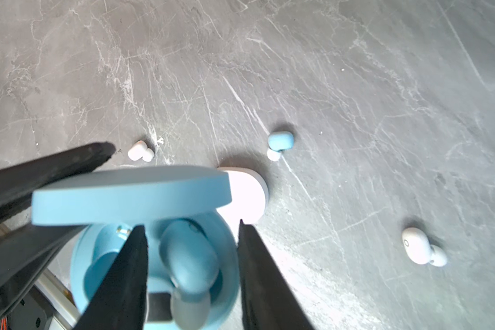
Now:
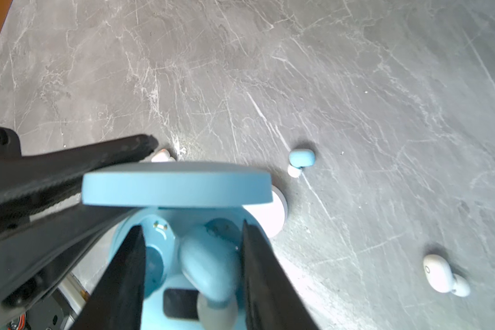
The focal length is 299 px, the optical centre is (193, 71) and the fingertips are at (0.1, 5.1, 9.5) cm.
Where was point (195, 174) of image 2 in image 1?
[152, 184]
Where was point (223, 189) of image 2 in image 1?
[183, 197]
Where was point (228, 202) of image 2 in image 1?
[189, 210]
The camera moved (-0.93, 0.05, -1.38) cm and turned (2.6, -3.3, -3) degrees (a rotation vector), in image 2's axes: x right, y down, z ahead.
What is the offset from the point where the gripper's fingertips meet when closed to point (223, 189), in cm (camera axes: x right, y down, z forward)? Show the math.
In image 1: (183, 197)
Lens distortion: small
Corrected for the turn = (183, 197) rotated by (-2.6, 3.3, 3) degrees = (193, 213)
Shift in x = 193 − 223 = -30 px
Pixels from centre = 193 − 193 = 0 px
Depth = (focal length × move right − pixels from centre × move ahead) / shift = (299 × (-0.93) − 0 × (-1.38)) / (-30) = (-278.07 − 0) / (-30) = -278.07 / (-30) = 9.3 cm
Right of the camera ≈ 0.9 cm
Down from the camera ≈ 3.4 cm
From the fingertips = (right, down, depth) − fingertips = (0.9, 3.4, 9.3) − (0.1, 5.1, 9.5) = (0.8, -1.7, -0.2) cm
Between the fingers? maybe
